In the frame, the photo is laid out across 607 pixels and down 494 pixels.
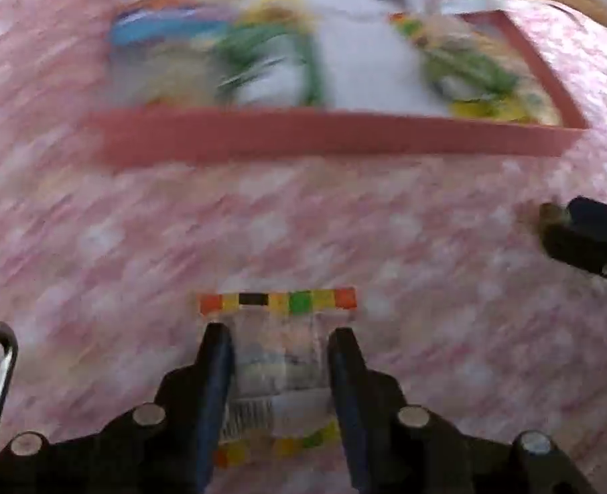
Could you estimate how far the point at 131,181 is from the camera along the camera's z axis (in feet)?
0.484

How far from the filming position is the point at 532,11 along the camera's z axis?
31.6cm

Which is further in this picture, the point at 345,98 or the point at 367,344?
the point at 345,98

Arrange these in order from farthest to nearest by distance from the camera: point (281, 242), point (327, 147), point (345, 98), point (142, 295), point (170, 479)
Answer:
1. point (345, 98)
2. point (327, 147)
3. point (281, 242)
4. point (142, 295)
5. point (170, 479)

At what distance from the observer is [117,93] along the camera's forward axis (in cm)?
14.7

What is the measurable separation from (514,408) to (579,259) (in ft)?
0.258

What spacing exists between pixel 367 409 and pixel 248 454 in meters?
0.051

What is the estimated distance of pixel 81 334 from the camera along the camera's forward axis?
0.118m

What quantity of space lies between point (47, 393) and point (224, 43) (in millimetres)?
160

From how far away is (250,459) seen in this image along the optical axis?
11.5cm

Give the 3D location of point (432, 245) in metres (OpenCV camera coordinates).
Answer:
(0.057, 0.000, 0.175)

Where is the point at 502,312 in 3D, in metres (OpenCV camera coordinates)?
(0.090, 0.030, 0.169)

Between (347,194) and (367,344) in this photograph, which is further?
(347,194)

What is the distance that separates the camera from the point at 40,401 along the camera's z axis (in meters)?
0.104

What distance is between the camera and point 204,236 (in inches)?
5.78

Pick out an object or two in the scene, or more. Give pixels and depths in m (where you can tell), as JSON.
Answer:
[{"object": "pink flowered cloth", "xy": [25, 210], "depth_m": 0.128}, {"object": "box", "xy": [327, 143], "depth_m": 0.174}, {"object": "small clear snack packet", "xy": [283, 371]}]

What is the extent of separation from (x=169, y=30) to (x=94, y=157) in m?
0.071

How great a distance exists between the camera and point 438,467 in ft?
0.210
